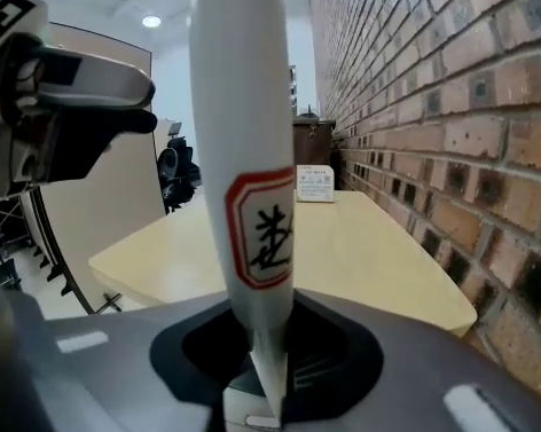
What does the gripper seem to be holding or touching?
a long white object with a red-bordered label
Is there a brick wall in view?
Yes, there is a brick wall on the right side.
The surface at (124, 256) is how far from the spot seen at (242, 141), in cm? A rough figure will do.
around 35 cm
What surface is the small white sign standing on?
a pale yellow tabletop
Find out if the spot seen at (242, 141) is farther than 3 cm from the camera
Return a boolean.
true
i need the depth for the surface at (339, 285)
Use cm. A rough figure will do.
around 21 cm
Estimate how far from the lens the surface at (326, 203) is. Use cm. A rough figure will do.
around 51 cm
